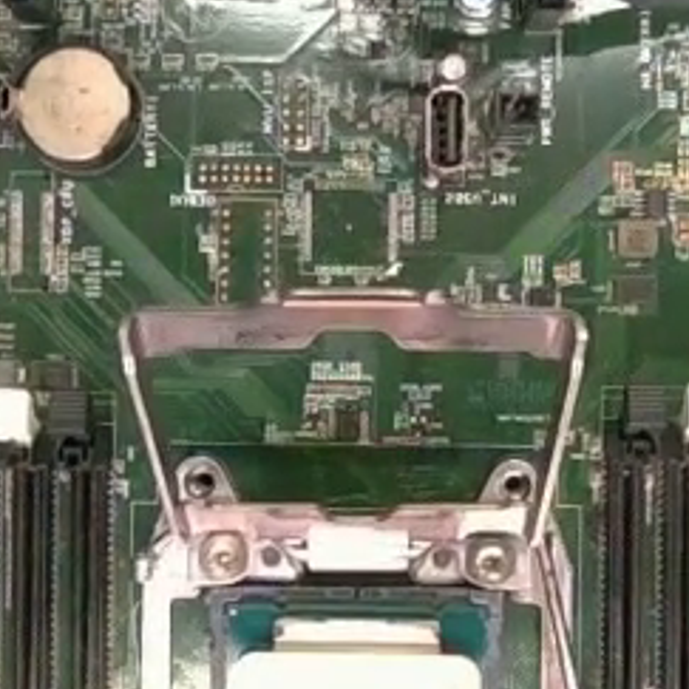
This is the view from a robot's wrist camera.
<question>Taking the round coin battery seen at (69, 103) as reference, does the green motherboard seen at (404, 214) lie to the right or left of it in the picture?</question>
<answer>right</answer>
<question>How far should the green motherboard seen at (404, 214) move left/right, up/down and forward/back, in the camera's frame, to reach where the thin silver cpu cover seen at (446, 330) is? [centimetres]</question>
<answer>right by 0.8 cm, then down by 2.1 cm, then back by 0.1 cm</answer>
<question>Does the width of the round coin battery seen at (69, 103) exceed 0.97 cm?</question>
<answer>yep</answer>
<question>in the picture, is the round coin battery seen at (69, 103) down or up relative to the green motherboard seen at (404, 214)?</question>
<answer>up</answer>
